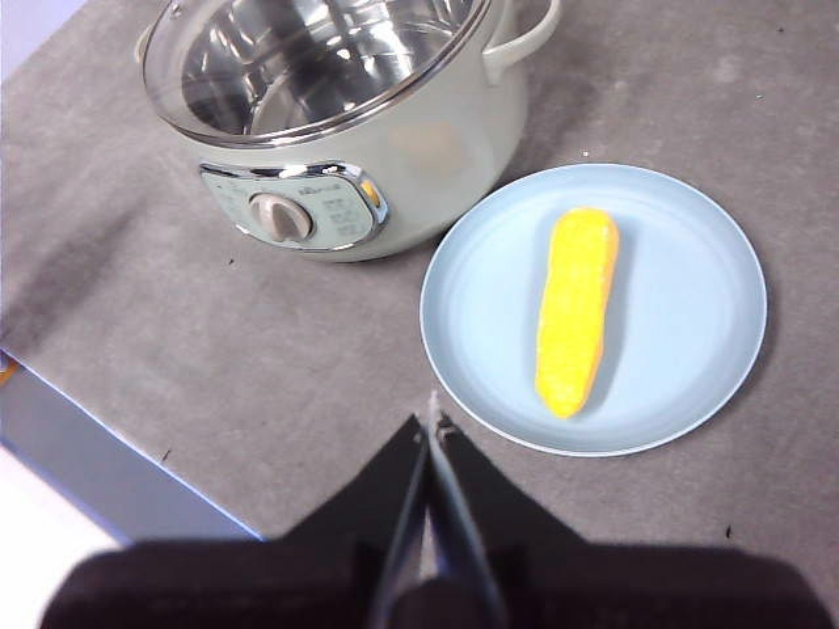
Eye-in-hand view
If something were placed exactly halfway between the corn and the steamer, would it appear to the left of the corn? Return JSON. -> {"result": "yes"}
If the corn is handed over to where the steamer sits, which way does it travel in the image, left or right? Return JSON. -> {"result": "left"}
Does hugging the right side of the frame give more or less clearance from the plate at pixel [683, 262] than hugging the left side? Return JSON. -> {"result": "less"}
